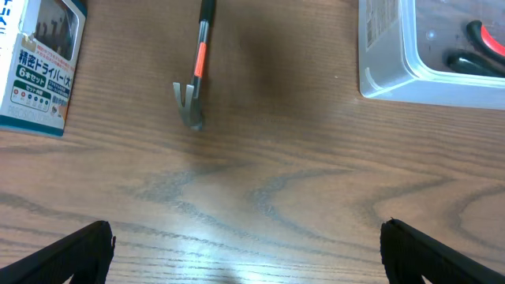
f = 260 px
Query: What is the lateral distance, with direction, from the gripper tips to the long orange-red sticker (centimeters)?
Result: It's 4.9 cm left.
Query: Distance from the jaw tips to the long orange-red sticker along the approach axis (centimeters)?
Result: 17.4 cm along the approach axis.
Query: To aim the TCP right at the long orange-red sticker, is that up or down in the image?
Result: The gripper should go up.
